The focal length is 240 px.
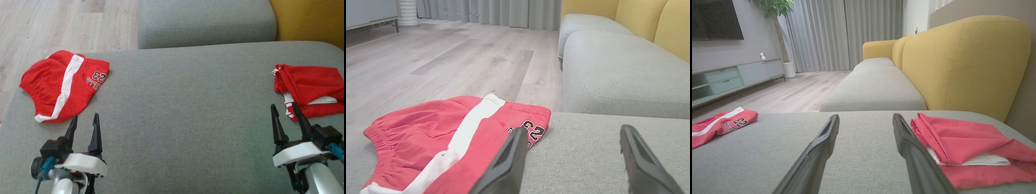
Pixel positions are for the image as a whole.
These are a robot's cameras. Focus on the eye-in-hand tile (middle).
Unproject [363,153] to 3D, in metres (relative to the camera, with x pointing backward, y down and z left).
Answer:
(-0.381, 0.081, 0.217)

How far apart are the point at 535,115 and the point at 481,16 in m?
3.73

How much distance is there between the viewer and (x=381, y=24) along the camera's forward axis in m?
3.20

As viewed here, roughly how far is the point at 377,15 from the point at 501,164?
295.7cm

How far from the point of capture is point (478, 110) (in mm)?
405

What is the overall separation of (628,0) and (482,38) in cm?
166.2

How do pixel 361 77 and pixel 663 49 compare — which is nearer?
pixel 663 49

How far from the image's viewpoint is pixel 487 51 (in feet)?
7.67

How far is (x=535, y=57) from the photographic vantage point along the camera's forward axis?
7.439ft

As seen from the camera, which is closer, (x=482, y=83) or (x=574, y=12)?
(x=482, y=83)

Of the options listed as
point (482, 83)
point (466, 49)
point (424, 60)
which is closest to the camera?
point (482, 83)

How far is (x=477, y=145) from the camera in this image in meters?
0.34

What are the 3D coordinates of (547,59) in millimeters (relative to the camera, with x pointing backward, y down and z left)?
(-2226, -348, -276)

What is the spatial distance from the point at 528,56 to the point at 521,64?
282mm

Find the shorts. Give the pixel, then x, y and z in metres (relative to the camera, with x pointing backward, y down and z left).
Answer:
(440, 155), at (-0.300, 0.070, 0.089)

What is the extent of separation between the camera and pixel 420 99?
1.40 metres

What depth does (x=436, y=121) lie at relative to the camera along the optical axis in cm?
41.7

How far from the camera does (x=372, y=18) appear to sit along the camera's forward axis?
255.7 cm
